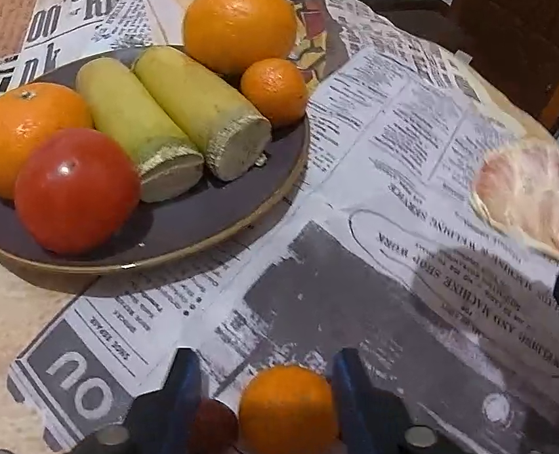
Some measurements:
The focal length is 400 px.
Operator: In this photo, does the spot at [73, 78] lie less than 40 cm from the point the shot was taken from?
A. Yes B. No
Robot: A.
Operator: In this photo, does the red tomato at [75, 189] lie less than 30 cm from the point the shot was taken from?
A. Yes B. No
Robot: A.
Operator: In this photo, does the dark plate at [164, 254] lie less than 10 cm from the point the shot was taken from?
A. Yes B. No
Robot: B.
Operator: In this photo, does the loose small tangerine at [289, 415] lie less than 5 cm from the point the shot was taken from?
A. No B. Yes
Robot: A.
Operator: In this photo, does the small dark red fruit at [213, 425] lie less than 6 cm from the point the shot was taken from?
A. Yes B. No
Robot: B.
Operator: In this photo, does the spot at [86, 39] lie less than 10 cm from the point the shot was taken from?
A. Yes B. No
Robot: B.
